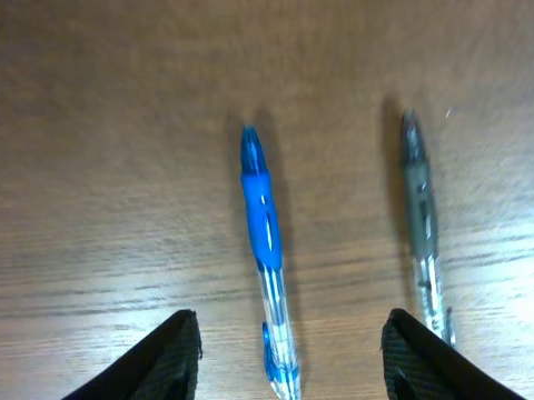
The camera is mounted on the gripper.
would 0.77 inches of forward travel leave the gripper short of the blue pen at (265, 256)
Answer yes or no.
yes
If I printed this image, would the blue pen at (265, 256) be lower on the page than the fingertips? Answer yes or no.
No.
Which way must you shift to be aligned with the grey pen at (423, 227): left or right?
Hmm, right.
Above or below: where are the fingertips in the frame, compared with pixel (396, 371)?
In the frame, the fingertips are above pixel (396, 371).
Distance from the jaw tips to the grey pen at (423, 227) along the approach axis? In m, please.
Around 0.050 meters to go.
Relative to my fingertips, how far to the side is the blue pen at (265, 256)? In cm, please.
1.2 centimeters left, approximately.
